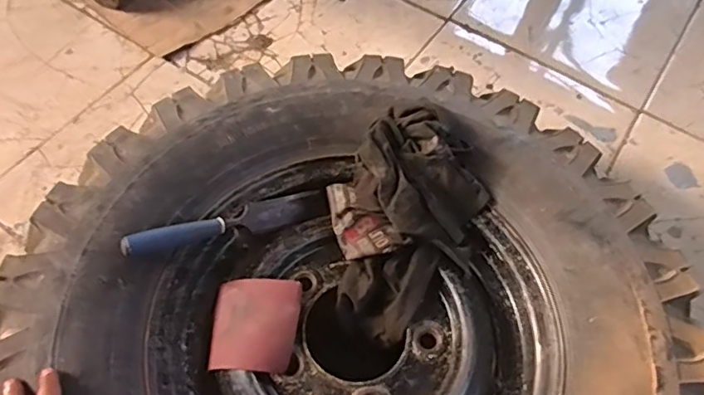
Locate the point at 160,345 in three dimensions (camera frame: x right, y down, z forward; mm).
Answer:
(-204, 158, 599)

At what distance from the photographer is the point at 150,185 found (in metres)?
0.658

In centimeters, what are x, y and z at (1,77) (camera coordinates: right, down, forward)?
(-63.0, -21.6, 101.0)

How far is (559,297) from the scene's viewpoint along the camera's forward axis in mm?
632

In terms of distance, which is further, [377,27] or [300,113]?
[377,27]

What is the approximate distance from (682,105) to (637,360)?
65.8 centimetres

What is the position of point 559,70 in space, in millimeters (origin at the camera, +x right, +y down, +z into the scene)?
(398, -243, 1081)

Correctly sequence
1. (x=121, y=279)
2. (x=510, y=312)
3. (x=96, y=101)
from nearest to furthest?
(x=121, y=279), (x=510, y=312), (x=96, y=101)

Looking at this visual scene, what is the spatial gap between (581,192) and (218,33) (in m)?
0.749

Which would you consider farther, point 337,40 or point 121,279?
point 337,40

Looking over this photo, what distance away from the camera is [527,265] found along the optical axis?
2.177 ft

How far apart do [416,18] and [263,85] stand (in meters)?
0.500

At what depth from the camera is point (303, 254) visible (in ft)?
2.211

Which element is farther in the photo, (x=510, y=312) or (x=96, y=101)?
(x=96, y=101)

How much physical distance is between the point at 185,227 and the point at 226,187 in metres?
0.075

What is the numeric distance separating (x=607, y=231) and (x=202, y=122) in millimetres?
503

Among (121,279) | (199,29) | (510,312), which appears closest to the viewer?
(121,279)

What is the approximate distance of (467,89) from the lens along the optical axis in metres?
0.773

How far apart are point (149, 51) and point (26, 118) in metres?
0.244

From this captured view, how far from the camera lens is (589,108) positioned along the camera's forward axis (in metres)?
1.027

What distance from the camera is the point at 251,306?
0.624m

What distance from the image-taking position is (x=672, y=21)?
115.7 centimetres

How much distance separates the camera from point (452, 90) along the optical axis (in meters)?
0.764
